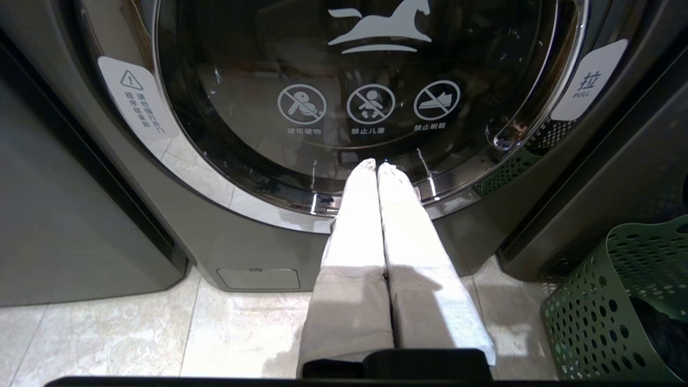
- I need the actual distance from the spot at pixel x=621, y=347 to the spot at pixel x=511, y=136, not the on-screen one. Use cm.
= 38.5
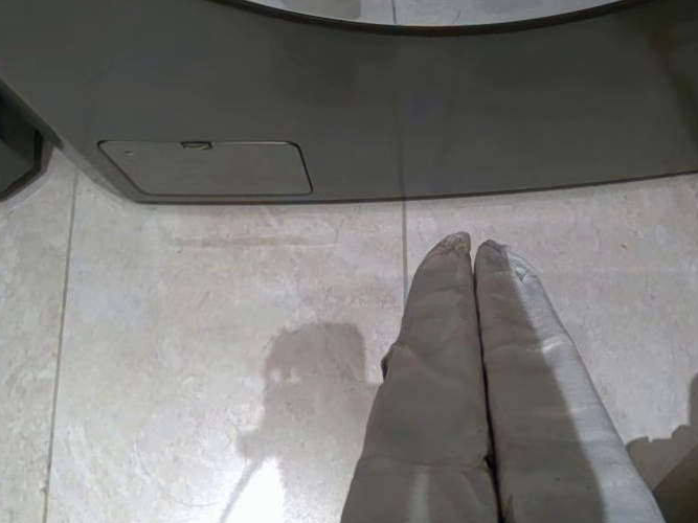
- I need the actual distance from the spot at pixel x=196, y=522 to the spot at pixel x=254, y=280, not the on-screen one. Use cm.
= 23.3
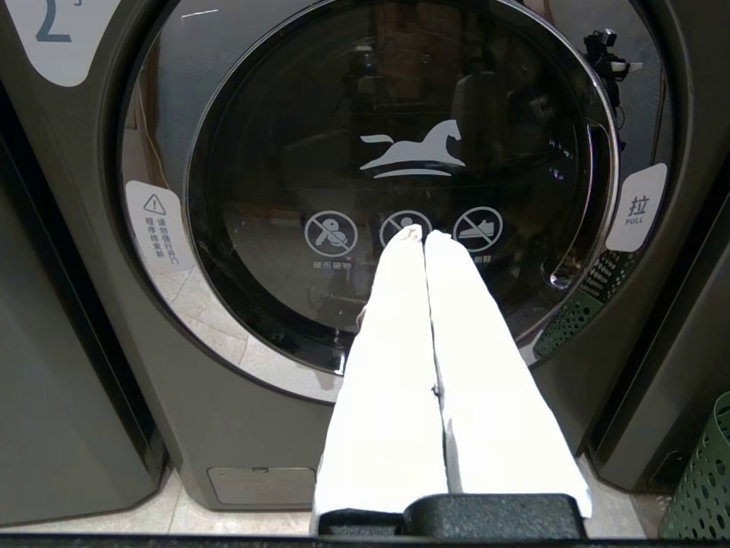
- I need the actual distance from the spot at pixel x=551, y=223 to the spot at pixel x=572, y=52, not the on-screen one. Use cm.
= 16.9
